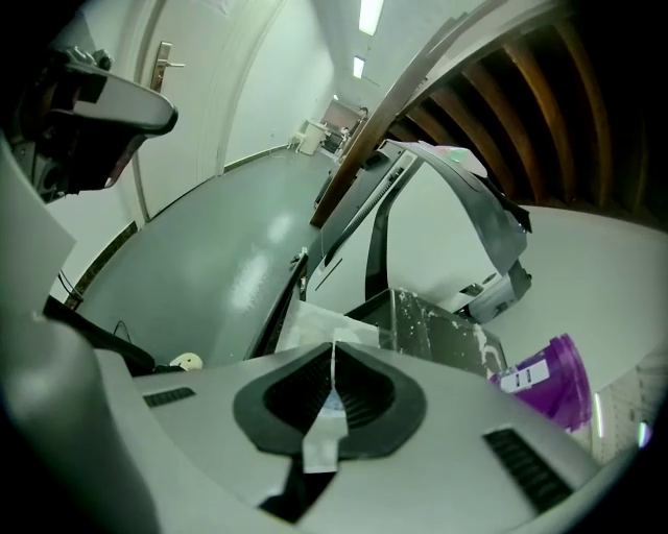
Question: What's the camera depth reading for the spot at x=315, y=267?
Answer: 80.2 cm.

Question: What's the camera depth reading for the spot at x=405, y=288?
Answer: 40.3 cm.

Question: What's the camera depth reading for the spot at x=275, y=166?
Answer: 224.4 cm.

Question: What's the camera depth reading for the spot at x=467, y=337?
Answer: 21.8 cm.

Question: What's the camera depth reading for the spot at x=277, y=271?
Answer: 111.7 cm.

Question: What's the camera depth reading for the spot at x=395, y=335?
Answer: 14.7 cm.

Question: Report the depth value at the spot at x=238, y=250.
Answer: 107.1 cm.

